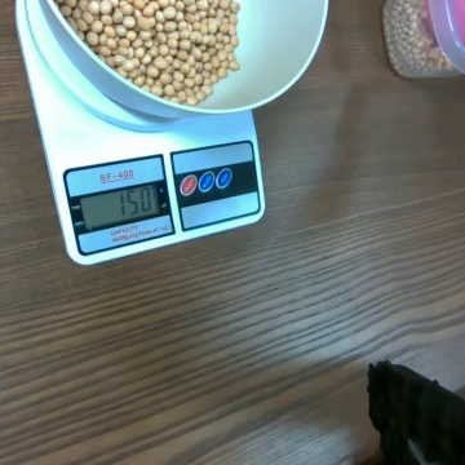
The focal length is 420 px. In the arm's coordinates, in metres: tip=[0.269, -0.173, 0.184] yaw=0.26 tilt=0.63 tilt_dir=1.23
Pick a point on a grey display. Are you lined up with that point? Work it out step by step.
Grey display: at (125, 206)
Where the gripper would land if lowered straight down: (68, 298)
Offset right in the picture ≈ 0.033 m
Offset up in the picture ≈ 0.062 m
Picture right, in the arm's axes = (cos(yaw), sin(yaw)) = (cos(0.26), sin(0.26)) = (0.966, 0.257)
Picture up, in the arm's axes = (-sin(yaw), cos(yaw)) = (-0.257, 0.966)
Move = offset right × picture right + offset up × picture up = 0.033 × (0.966, 0.257) + 0.062 × (-0.257, 0.966) = (0.016, 0.068) m
Goal = tip + move = (0.269, -0.173) + (0.016, 0.068) = (0.285, -0.105) m
Distance to move = √(0.016² + 0.068²) = 0.070 m
Lined up (within 0.02 m)? 0.070 ≥ 0.02, so no
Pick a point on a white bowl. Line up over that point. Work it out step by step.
White bowl: at (280, 26)
Where the gripper would land if lowered straight down: (68, 298)
Offset right in the picture ≈ 0.114 m
Offset up in the picture ≈ 0.173 m
Picture right, in the arm's axes = (cos(yaw), sin(yaw)) = (cos(0.26), sin(0.26)) = (0.966, 0.257)
Picture up, in the arm's axes = (-sin(yaw), cos(yaw)) = (-0.257, 0.966)
Move = offset right × picture right + offset up × picture up = 0.114 × (0.966, 0.257) + 0.173 × (-0.257, 0.966) = (0.066, 0.196) m
Goal = tip + move = (0.269, -0.173) + (0.066, 0.196) = (0.335, 0.023) m
Distance to move = √(0.066² + 0.196²) = 0.207 m
Lined up before moving (within 0.02 m)? 0.207 ≥ 0.02, so no
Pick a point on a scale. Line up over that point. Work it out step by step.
Scale: at (156, 176)
Where the gripper would land if lowered straight down: (68, 298)
Offset right in the picture ≈ 0.053 m
Offset up in the picture ≈ 0.082 m
Picture right, in the arm's axes = (cos(yaw), sin(yaw)) = (cos(0.26), sin(0.26)) = (0.966, 0.257)
Picture up, in the arm's axes = (-sin(yaw), cos(yaw)) = (-0.257, 0.966)
Move = offset right × picture right + offset up × picture up = 0.053 × (0.966, 0.257) + 0.082 × (-0.257, 0.966) = (0.030, 0.093) m
Goal = tip + move = (0.269, -0.173) + (0.030, 0.093) = (0.299, -0.080) m
Distance to move = √(0.030² + 0.093²) = 0.098 m
Lined up before moving (within 0.02 m)? 0.098 ≥ 0.02, so no
